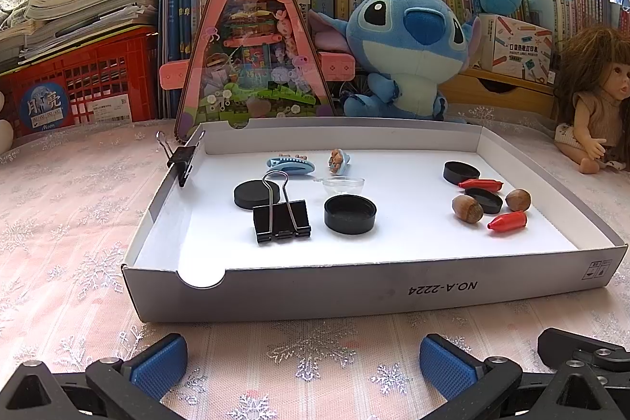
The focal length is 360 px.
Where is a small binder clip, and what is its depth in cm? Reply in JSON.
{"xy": [285, 220], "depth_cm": 21.5}
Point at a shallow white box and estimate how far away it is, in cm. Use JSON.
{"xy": [194, 263], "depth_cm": 19.3}
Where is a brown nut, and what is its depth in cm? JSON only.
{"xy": [466, 207], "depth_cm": 23.2}
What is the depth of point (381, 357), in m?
0.150
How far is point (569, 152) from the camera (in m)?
0.393
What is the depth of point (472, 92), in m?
0.446
